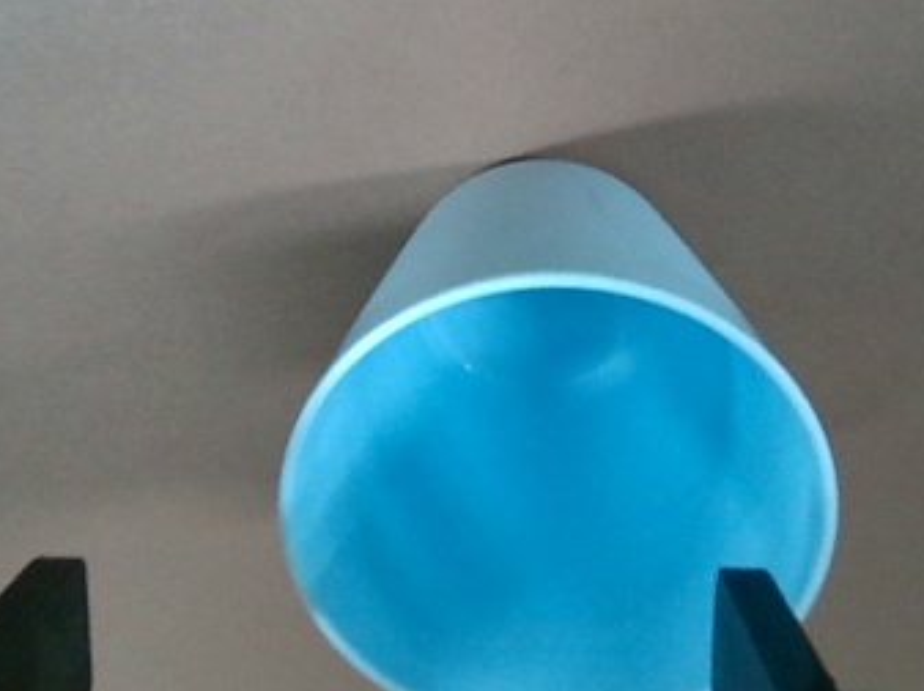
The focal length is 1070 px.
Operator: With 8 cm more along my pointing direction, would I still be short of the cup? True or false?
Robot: False.
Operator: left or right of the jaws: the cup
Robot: right
